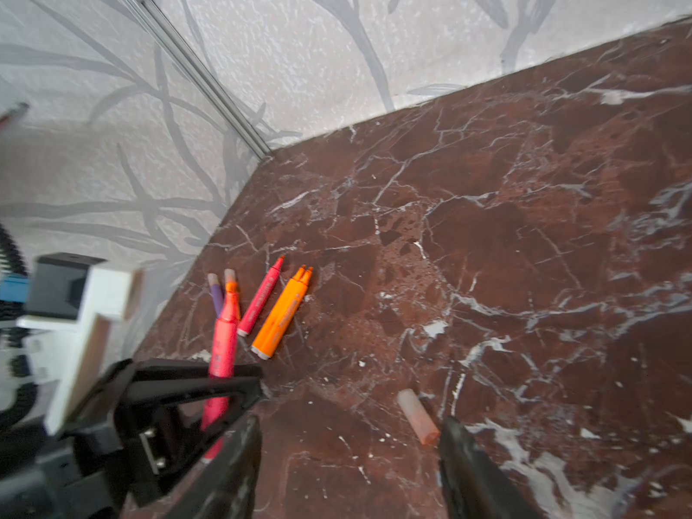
**Is pixel <69, 197> nearer to the point the photo was taken from than pixel <161, 386>? Return a boolean.**
false

**What is the distance between the camera and pixel <398, 423>? Roughly is fine. Reply in plain English.**
The range from the camera to pixel <398, 423> is 24 cm.

**Please verify whether the lens is less than 26 cm from pixel <257, 274>. Return a boolean.**
false

**How far is pixel <396, 64> away from pixel <257, 274>? Roughly is fine. Reply in plain English.**
In the real scene, pixel <396, 64> and pixel <257, 274> are separated by 41 cm, point to point.

**Pixel <396, 64> — depth? Roughly is fine. Reply in plain English.**
From the lens, pixel <396, 64> is about 50 cm away.

**Who's closer to the camera, pixel <285, 246> or pixel <127, 224>? Reply in plain English.**
Of pixel <285, 246> and pixel <127, 224>, the lower depth value goes to pixel <285, 246>.

**Not the pixel distance, the real one: how far is pixel <398, 423> from pixel <69, 197>? Roughly is fine. Reply in plain English.**
The distance separating pixel <398, 423> and pixel <69, 197> is roughly 65 cm.

**Estimate the distance that separates pixel <285, 246> and pixel <161, 386>. Roughly is fine. Reply in plain English.**
A straight line from pixel <285, 246> to pixel <161, 386> would be 31 cm long.

